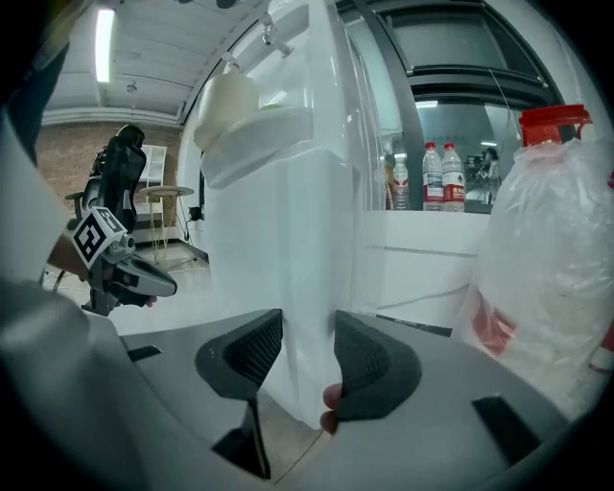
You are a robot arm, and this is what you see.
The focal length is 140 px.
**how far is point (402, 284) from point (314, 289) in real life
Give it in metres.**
Somewhere around 0.327 m.

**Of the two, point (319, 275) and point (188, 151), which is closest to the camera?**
Pretty sure it's point (319, 275).

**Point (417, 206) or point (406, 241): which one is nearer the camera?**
The closer one is point (406, 241).

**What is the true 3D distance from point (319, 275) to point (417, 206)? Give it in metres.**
approx 0.547 m

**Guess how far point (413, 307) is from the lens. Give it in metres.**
Somewhere near 0.306 m.

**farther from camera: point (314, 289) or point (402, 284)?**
Point (402, 284) is the more distant one.

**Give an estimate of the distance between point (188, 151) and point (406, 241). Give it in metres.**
Somewhere around 2.865 m.

